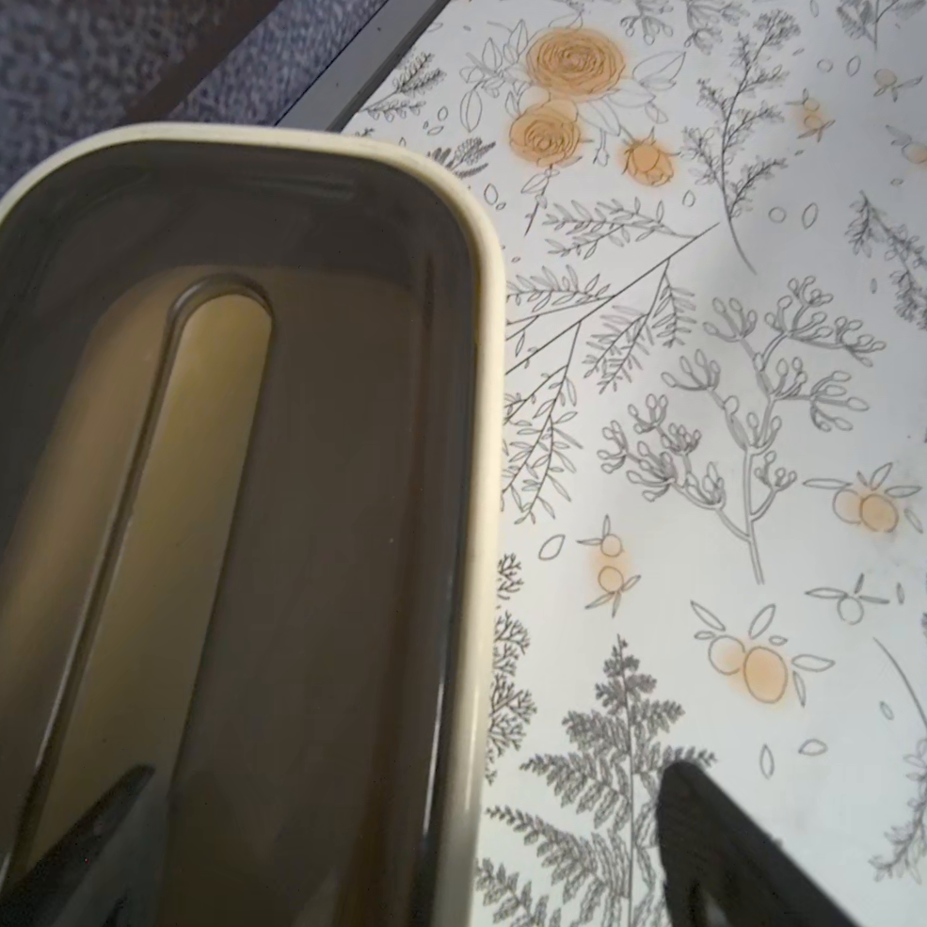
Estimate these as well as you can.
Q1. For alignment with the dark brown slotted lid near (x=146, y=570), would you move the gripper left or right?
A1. left

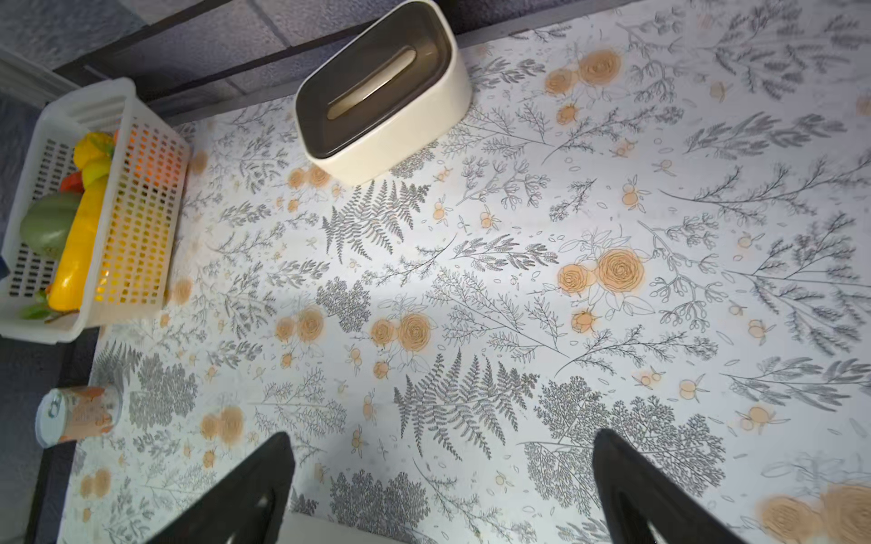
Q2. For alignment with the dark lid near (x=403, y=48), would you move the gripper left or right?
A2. left

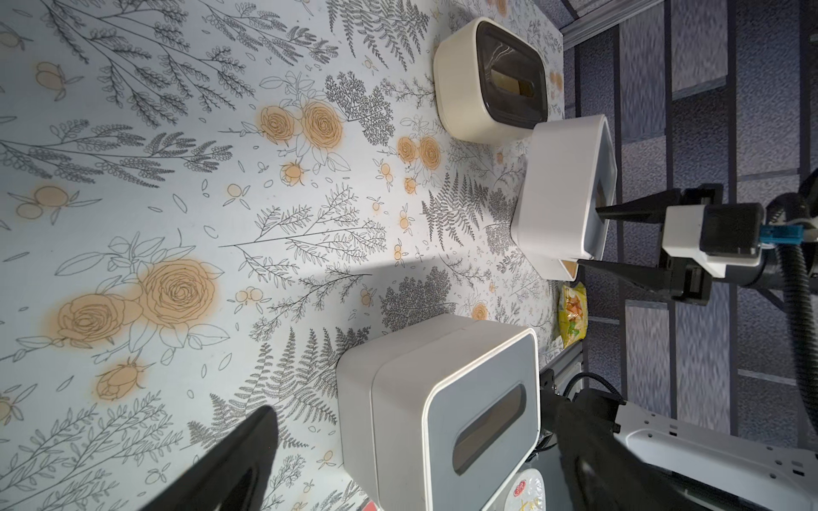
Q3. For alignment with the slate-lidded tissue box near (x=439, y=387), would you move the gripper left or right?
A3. right

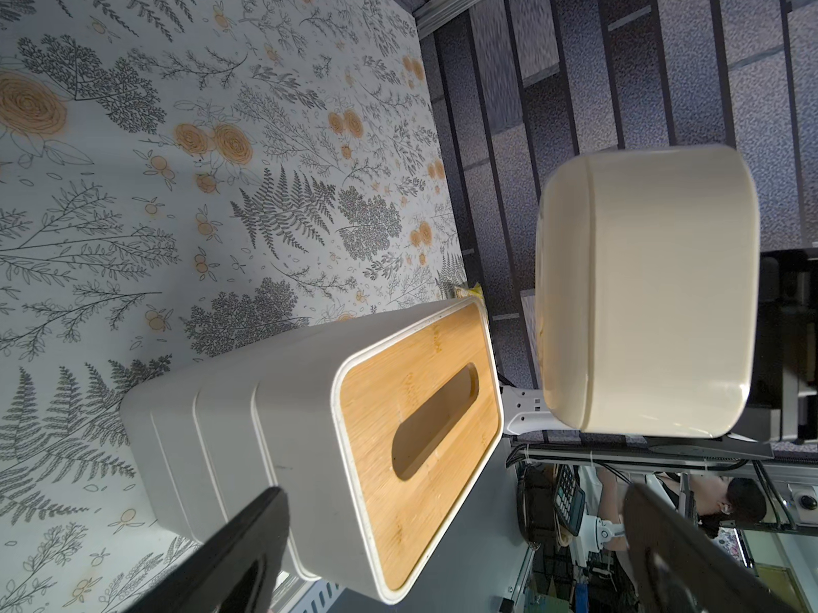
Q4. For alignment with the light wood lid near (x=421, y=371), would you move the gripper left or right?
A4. left

